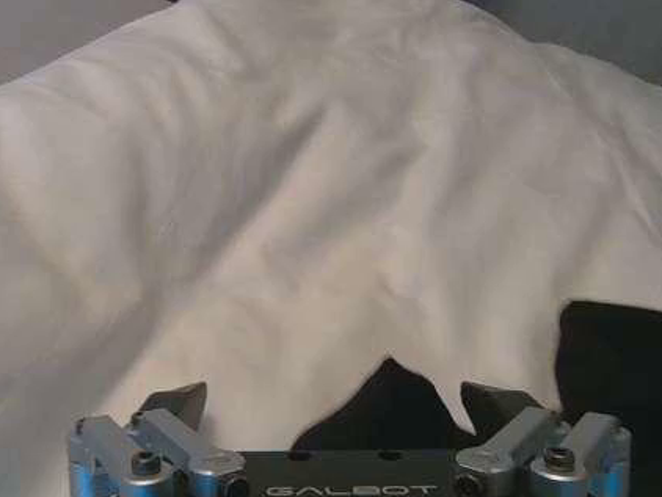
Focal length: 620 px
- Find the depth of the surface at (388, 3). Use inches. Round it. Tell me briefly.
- The surface at (388, 3) sits 40 inches from the camera.
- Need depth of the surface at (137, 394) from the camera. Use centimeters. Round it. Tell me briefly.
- The z-distance from the camera to the surface at (137, 394) is 23 centimeters.
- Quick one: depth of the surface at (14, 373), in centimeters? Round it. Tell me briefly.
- The surface at (14, 373) sits 19 centimeters from the camera.
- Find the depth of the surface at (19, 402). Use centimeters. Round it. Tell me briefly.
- The surface at (19, 402) sits 19 centimeters from the camera.
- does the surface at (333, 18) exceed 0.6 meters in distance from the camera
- yes
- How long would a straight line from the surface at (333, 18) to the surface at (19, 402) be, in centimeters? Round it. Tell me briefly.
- The surface at (333, 18) and the surface at (19, 402) sit about 76 centimeters from each other.
